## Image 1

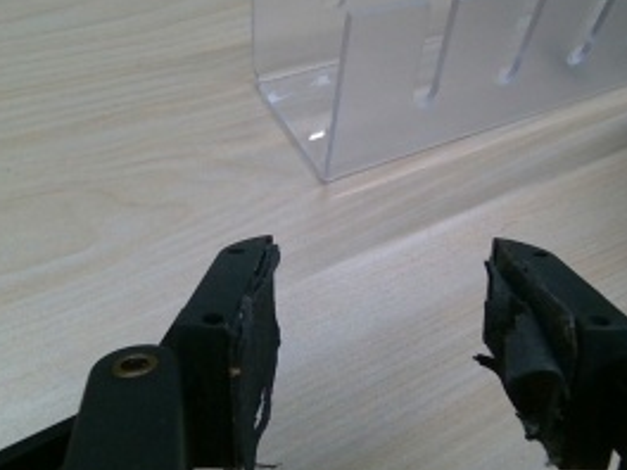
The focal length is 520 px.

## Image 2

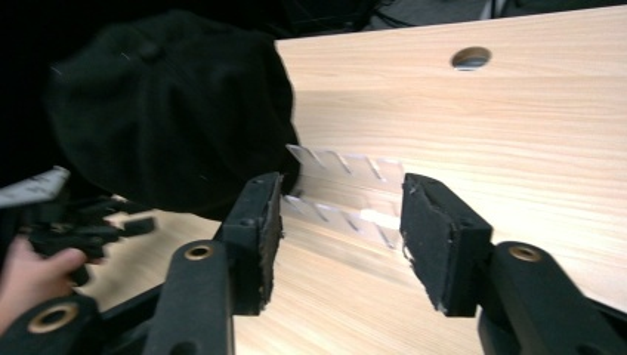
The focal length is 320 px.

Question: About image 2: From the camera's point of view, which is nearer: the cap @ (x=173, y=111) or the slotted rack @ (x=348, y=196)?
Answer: the cap

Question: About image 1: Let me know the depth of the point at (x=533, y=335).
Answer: 8.3 centimeters

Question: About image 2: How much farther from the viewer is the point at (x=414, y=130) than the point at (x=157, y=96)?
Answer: 14.2 centimeters

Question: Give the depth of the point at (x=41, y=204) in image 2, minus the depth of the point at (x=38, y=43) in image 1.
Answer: 13.0 centimeters

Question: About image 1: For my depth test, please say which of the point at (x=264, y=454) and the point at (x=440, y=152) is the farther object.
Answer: the point at (x=440, y=152)

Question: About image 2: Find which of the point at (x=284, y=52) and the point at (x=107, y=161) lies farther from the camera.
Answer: the point at (x=284, y=52)

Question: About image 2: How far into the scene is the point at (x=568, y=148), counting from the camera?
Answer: 31.7 centimeters

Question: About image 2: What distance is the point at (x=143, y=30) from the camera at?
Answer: 30.0 centimeters

